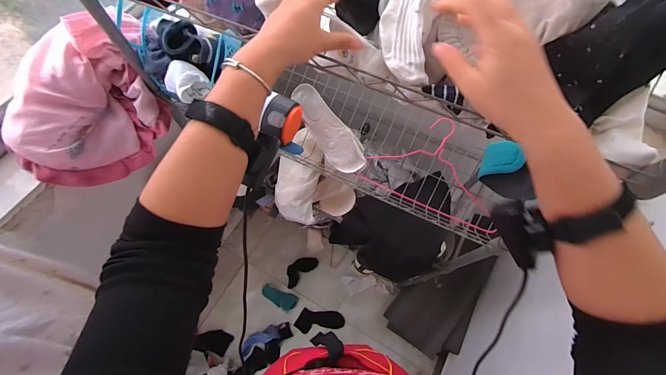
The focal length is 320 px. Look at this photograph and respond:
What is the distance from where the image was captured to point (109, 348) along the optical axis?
24.4 cm

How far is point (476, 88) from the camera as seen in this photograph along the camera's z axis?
29.3 centimetres

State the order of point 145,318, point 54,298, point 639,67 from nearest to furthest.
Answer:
point 145,318 < point 639,67 < point 54,298

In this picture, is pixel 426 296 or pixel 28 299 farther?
pixel 426 296

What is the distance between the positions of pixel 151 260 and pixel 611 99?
20.85 inches

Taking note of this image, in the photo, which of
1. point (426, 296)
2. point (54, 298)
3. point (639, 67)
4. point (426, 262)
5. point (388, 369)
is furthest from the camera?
point (426, 296)

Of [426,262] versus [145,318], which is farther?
[426,262]

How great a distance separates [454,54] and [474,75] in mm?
32

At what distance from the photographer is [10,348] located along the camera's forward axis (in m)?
0.406

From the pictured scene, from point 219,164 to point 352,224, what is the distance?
740 mm

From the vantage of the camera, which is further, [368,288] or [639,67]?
[368,288]

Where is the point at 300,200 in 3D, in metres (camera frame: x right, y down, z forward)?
(-0.095, 0.038, 0.916)

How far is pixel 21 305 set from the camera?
20.24 inches

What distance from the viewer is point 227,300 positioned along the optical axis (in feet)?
4.913

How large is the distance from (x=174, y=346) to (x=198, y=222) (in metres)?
0.111

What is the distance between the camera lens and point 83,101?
662 millimetres

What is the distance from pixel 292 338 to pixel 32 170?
1103mm

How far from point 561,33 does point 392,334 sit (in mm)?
1342

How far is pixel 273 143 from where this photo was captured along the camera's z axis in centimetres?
38.9

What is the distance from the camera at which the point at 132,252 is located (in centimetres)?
27.5

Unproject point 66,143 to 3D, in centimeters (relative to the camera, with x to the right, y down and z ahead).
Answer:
(-56.1, -9.2, 66.6)

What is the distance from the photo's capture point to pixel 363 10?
43.8 cm

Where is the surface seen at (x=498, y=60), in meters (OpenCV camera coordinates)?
(0.142, -0.109, 0.272)
